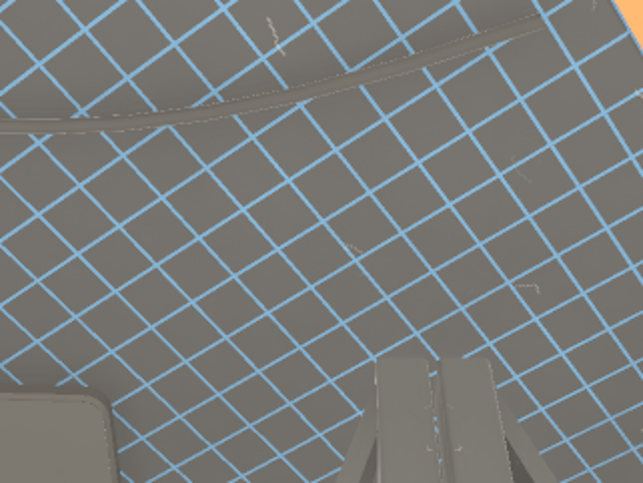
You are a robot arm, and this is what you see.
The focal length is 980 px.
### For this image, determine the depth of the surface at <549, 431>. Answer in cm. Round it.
Approximately 38 cm.

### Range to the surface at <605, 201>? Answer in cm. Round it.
Approximately 33 cm.

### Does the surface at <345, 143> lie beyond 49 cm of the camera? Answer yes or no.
No.

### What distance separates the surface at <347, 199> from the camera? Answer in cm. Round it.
Approximately 33 cm.

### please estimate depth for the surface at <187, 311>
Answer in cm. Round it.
Approximately 36 cm.

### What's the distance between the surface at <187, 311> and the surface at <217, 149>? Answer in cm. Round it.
Approximately 7 cm.

